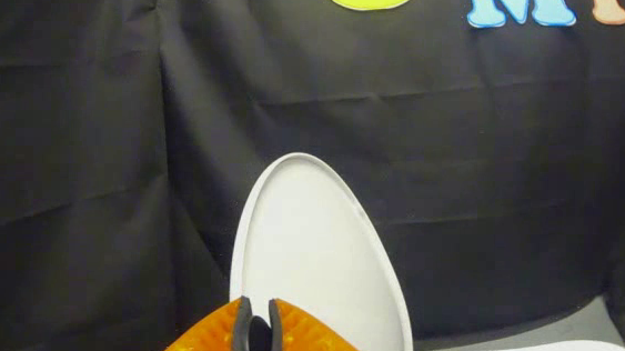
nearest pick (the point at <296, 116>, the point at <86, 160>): point at <86, 160>
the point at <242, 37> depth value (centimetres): 84.0
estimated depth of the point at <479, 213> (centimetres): 91.6
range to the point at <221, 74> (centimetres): 88.1
